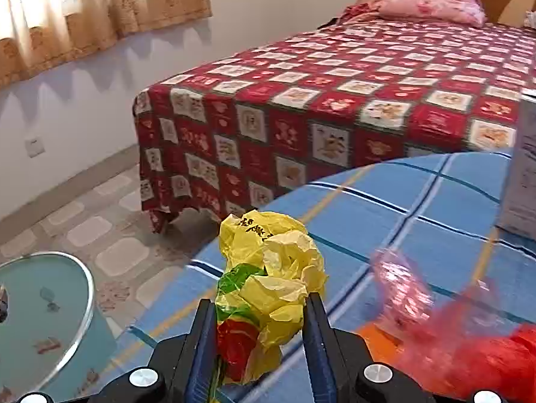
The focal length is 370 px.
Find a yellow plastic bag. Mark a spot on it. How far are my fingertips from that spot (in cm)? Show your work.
Where the fingertips would meet: at (257, 316), depth ~ 12.9 cm
Yellow plastic bag: at (274, 263), depth ~ 12.3 cm
Ahead = object depth - fingertip depth = 12.3 - 12.9 = -0.6 cm
Right of the fingertips ~ 0.6 cm
Down from the fingertips ~ -2.0 cm
Total distance = sqrt(ahead**2 + right**2 + down**2) = sqrt((-0.6)**2 + 0.6**2 + (-2.0)**2) = 2.2 cm
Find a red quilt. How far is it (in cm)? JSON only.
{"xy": [237, 130], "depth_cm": 83.2}
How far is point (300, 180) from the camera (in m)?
0.781
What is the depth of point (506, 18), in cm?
164.1
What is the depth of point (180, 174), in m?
1.133
